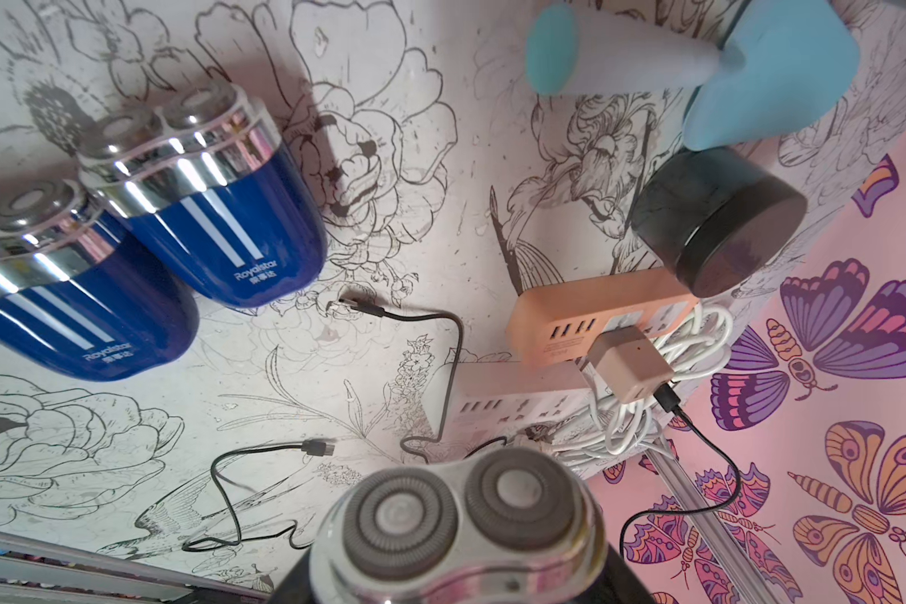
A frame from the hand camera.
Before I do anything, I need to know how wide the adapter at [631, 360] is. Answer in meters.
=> roughly 0.045m
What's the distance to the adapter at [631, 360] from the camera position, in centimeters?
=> I'd say 27.4cm.
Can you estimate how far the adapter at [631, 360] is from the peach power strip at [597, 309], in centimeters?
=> Approximately 4.3cm.
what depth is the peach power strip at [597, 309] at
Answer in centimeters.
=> Estimated at 26.9cm.
